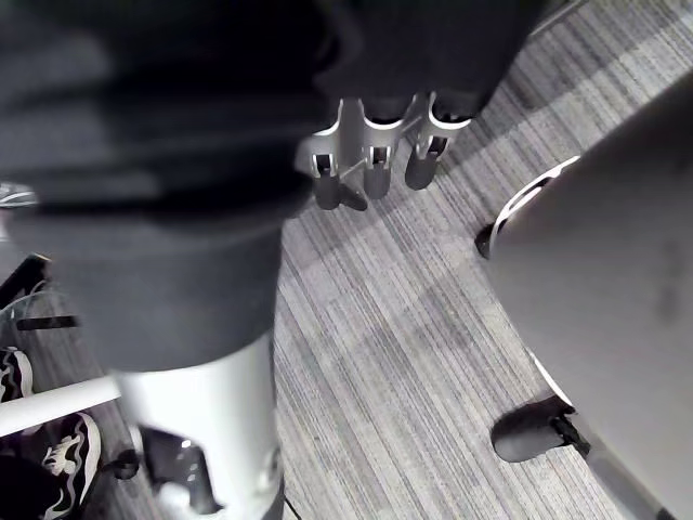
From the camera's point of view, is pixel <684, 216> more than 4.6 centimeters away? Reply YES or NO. YES
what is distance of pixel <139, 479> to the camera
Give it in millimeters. 905 millimeters
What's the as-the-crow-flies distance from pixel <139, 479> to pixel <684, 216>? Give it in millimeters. 1190 millimeters
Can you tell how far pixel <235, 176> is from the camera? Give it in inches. 2.1 inches
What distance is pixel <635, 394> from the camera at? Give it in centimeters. 8.0 centimeters
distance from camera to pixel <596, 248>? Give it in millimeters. 87 millimeters
